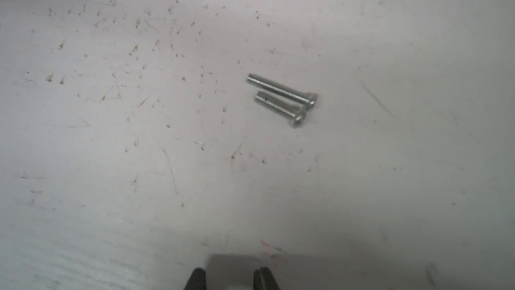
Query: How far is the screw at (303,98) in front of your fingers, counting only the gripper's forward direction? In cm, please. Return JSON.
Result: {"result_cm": 4}
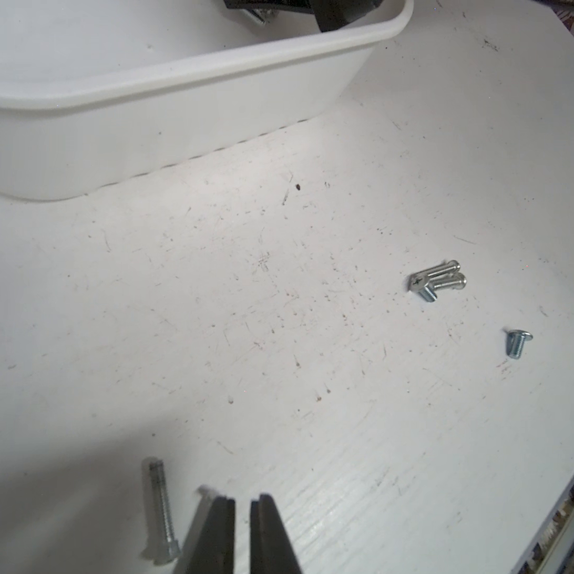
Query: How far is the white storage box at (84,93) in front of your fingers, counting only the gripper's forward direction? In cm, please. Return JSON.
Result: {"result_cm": 5}
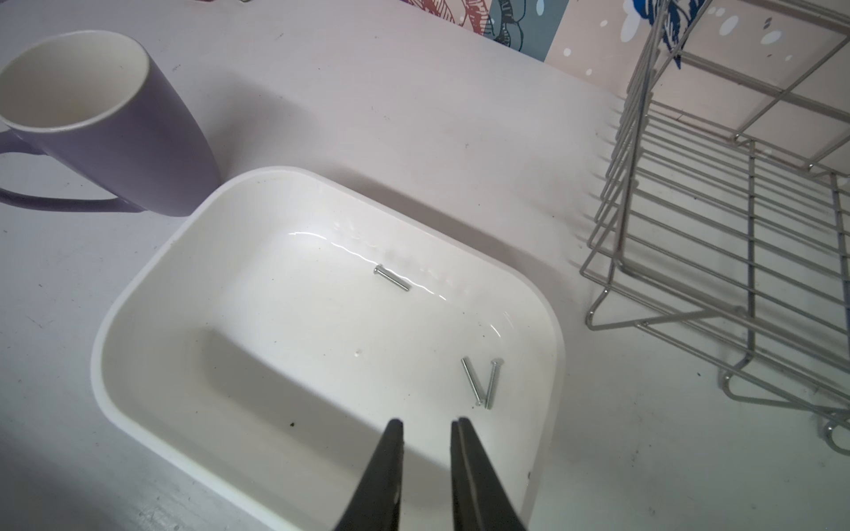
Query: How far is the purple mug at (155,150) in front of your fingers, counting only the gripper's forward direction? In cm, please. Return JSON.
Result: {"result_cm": 14}
